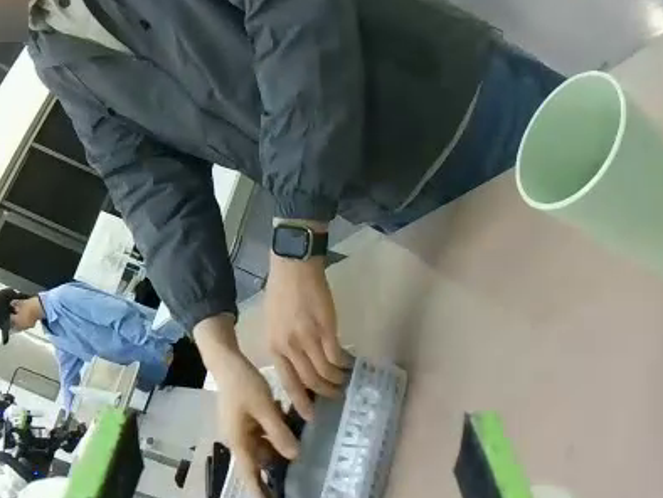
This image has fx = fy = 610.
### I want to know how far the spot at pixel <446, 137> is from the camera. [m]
0.756 m

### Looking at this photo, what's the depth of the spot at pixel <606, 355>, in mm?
457 mm

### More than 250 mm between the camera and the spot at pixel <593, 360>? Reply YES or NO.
YES

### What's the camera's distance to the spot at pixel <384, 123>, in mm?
743 mm

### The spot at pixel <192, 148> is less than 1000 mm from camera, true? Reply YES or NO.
YES

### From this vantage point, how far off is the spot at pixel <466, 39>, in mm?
722 mm

